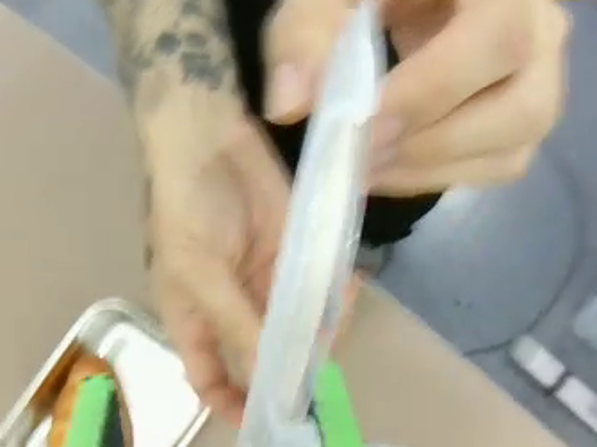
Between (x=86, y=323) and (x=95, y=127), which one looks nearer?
(x=86, y=323)

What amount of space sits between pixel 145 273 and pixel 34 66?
0.834 feet

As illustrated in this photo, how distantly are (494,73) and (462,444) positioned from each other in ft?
1.384

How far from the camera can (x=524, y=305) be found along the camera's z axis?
1.442 metres

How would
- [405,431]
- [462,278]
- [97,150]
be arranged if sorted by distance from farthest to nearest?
1. [462,278]
2. [97,150]
3. [405,431]

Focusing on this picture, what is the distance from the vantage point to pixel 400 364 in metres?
0.539

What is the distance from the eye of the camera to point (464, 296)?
144.7 cm

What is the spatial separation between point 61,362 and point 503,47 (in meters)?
0.448

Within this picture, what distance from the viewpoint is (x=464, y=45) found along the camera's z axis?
0.172m

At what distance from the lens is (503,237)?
148.4 centimetres

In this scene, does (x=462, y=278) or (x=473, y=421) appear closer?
(x=473, y=421)

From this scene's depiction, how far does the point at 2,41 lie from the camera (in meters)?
0.626

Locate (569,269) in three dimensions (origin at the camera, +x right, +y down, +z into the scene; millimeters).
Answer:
(652, 102, 1463)

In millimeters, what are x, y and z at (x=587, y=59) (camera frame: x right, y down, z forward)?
(788, -450, 1609)

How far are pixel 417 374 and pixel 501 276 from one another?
3.262 feet

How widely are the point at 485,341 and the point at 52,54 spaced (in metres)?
1.136

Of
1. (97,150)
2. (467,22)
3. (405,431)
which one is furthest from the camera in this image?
(97,150)

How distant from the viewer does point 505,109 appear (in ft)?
0.607

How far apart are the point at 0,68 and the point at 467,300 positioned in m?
1.133

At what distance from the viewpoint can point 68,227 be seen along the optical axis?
1.869 feet

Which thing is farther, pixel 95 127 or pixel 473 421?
pixel 95 127

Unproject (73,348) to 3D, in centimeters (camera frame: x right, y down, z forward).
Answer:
(-18.9, 10.5, 51.8)

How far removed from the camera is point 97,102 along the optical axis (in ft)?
1.982
